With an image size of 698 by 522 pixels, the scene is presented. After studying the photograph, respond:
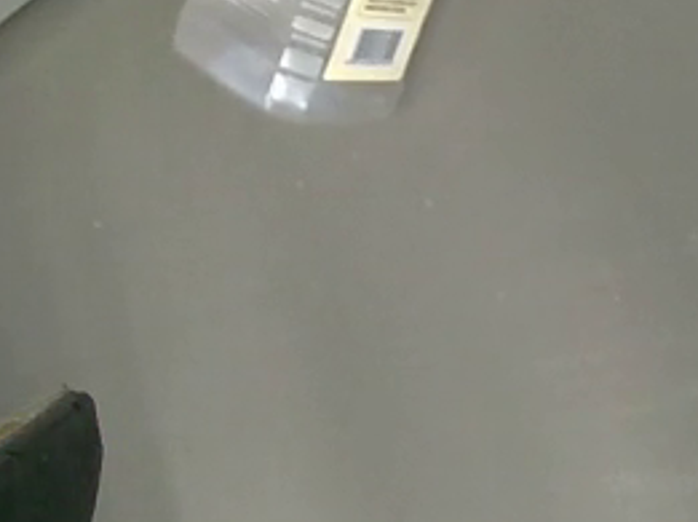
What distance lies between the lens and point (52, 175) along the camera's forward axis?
25.39 inches

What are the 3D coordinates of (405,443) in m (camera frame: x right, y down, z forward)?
(0.027, 0.086, 0.494)

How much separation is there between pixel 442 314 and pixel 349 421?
0.082m

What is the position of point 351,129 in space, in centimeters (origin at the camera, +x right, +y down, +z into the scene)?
(0.2, -6.1, 48.9)

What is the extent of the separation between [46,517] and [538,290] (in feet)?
1.072

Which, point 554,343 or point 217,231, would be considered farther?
point 217,231

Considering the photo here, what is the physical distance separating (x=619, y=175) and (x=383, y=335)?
143mm

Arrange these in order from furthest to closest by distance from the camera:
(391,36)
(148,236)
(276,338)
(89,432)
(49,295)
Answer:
(49,295), (148,236), (276,338), (391,36), (89,432)

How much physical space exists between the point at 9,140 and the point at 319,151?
25.7 centimetres

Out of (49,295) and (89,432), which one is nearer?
(89,432)

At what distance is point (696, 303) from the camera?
15.38 inches

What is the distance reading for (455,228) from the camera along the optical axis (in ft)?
1.505

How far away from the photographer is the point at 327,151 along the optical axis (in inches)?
19.71

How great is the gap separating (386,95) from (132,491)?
1.043ft

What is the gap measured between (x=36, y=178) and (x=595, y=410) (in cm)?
38.7

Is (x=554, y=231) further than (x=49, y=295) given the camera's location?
No

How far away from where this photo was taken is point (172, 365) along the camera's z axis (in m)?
0.597

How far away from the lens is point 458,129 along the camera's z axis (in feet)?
1.479

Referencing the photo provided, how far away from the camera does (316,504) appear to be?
1.764 ft

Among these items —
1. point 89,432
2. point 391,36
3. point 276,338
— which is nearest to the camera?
point 89,432

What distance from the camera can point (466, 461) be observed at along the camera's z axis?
0.471 m

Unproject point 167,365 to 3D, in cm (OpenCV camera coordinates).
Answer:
(-10.1, 5.9, 59.9)

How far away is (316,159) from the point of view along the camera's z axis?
19.92 inches
